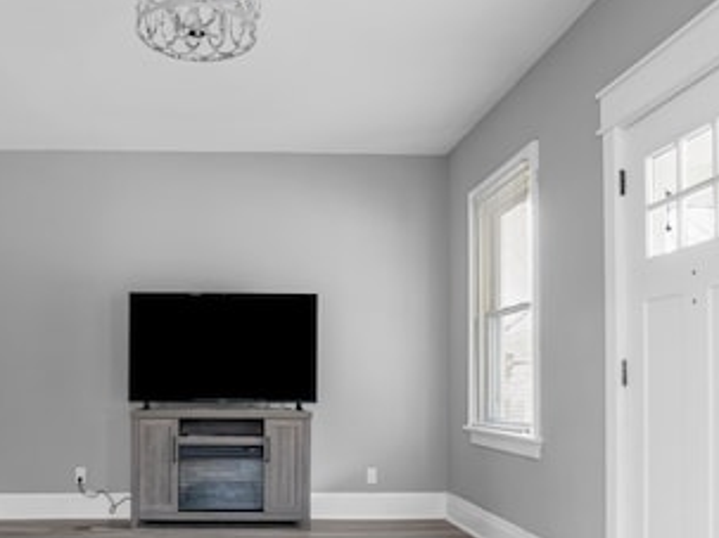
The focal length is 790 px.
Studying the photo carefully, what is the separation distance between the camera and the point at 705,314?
2.73 m

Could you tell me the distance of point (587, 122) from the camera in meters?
3.64

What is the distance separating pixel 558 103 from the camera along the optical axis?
3.95 meters

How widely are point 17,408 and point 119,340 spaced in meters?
0.83

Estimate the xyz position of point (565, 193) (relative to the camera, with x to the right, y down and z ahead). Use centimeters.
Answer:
(91, -33, 382)

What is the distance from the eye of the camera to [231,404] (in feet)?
16.9

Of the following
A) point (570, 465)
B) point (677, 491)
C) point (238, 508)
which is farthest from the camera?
point (238, 508)

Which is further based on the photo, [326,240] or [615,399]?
[326,240]

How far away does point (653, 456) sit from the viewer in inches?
118

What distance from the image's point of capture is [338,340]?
549cm

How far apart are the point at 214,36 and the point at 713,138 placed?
1853 mm

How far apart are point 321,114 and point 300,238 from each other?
100cm

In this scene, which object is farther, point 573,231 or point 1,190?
point 1,190

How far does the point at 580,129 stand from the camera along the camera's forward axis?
12.2ft

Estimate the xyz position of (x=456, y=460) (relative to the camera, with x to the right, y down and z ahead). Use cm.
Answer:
(64, 129, 531)

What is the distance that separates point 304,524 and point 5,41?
3271 mm

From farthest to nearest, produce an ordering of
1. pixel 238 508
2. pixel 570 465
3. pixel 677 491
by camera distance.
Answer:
pixel 238 508
pixel 570 465
pixel 677 491

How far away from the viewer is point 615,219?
3310 millimetres

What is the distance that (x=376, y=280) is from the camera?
5.59 metres

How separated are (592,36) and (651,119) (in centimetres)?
65

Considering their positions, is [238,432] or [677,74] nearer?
[677,74]

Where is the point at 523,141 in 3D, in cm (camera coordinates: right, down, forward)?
(83, -65, 439)

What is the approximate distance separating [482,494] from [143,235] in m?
2.79
